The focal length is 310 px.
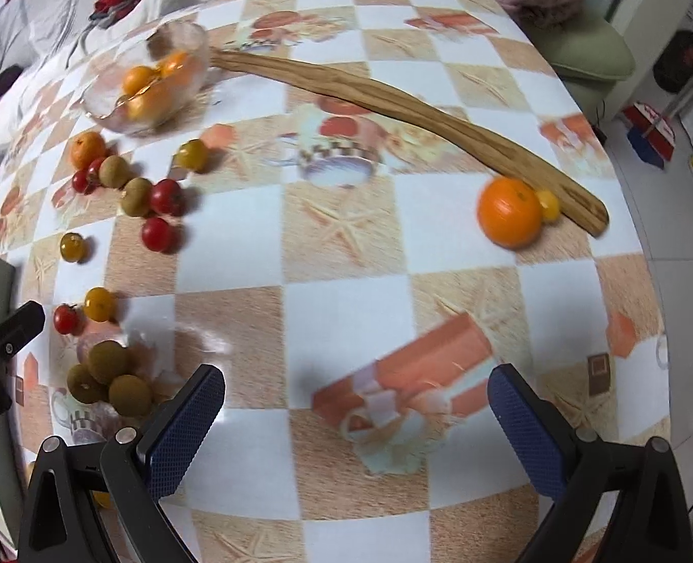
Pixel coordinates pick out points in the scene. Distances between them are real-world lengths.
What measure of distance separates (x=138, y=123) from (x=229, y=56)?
0.347 ft

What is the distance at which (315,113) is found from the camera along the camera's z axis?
198 mm

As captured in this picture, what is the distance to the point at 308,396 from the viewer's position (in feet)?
0.481

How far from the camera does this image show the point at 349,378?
149mm

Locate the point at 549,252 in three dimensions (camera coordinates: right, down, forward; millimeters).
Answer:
(125, -18, 164)

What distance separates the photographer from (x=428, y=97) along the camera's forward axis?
0.202 meters

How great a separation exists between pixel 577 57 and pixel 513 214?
0.666m

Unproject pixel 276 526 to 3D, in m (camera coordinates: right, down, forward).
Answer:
(-0.038, 0.129, 0.126)

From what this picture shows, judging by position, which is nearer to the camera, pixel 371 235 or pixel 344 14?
pixel 371 235

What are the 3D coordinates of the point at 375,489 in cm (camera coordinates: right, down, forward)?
(1.4, 10.4, 13.2)

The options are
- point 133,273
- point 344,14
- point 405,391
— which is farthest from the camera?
point 344,14

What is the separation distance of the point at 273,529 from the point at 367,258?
0.519 feet

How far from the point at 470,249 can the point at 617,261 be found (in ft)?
0.397

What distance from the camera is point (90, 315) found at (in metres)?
0.147

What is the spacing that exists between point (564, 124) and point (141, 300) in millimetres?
343

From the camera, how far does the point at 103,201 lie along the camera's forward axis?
18.8 centimetres

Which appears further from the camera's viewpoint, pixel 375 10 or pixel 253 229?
pixel 375 10

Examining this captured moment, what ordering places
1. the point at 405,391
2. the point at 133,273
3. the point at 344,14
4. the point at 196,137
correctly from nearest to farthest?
the point at 405,391
the point at 133,273
the point at 196,137
the point at 344,14

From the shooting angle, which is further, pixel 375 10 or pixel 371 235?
pixel 375 10

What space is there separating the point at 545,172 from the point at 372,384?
0.173 meters

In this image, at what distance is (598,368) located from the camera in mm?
141

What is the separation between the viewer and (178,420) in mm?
76

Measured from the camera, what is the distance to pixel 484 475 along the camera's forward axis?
130 mm
